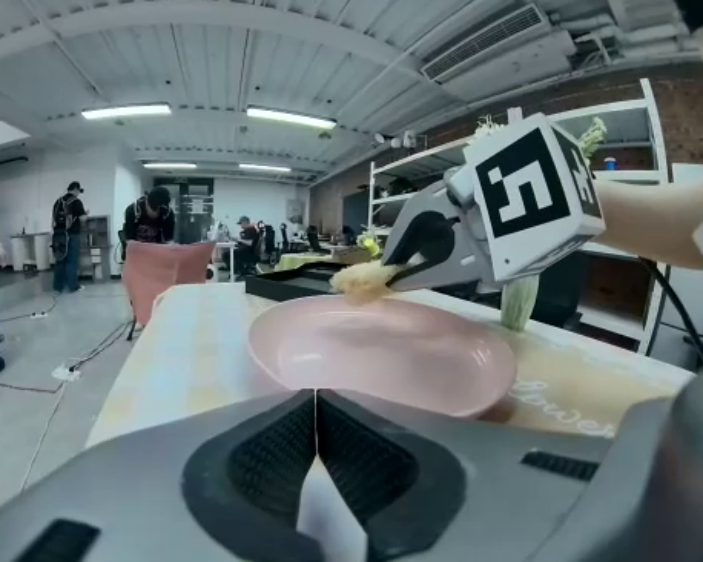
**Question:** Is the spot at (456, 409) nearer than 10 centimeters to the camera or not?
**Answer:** No.

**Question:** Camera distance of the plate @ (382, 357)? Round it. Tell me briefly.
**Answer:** The plate @ (382, 357) is at a depth of 24 centimeters.

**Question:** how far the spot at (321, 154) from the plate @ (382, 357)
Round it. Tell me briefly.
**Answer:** The distance of the spot at (321, 154) from the plate @ (382, 357) is about 548 centimeters.

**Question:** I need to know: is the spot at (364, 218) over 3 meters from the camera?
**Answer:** Yes.

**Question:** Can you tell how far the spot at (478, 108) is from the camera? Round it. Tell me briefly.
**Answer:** The camera sees the spot at (478, 108) at a depth of 222 centimeters.

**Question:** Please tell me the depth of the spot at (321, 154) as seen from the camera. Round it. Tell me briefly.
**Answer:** The range from the camera to the spot at (321, 154) is 481 centimeters.

